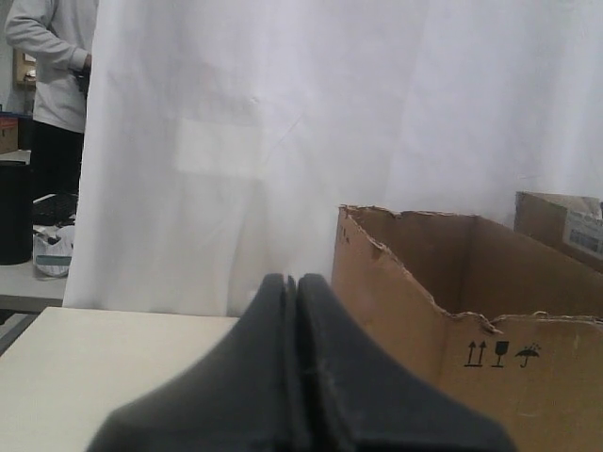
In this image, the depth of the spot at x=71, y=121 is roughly 1.441 m.
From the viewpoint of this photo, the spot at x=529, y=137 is 0.663 m away.
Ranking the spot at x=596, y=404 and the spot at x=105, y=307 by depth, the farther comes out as the spot at x=105, y=307.
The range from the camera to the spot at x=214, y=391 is 0.063 m.
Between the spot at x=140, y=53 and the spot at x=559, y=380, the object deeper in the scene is the spot at x=140, y=53.
